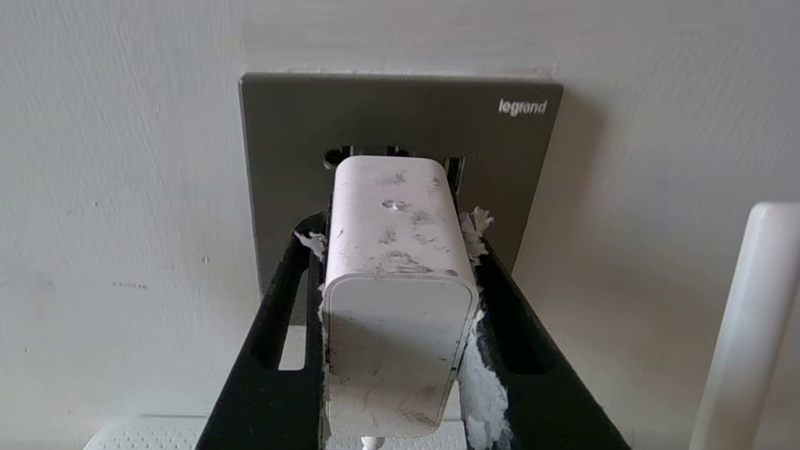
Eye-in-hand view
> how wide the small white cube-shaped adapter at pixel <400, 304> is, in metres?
0.028 metres
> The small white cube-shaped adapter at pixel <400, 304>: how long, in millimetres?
67 millimetres
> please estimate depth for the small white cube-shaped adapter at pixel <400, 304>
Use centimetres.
8.8 centimetres
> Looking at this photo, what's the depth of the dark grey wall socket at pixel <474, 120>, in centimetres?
12.9 centimetres
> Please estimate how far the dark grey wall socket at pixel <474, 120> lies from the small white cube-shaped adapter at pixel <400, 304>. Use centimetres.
6.6 centimetres
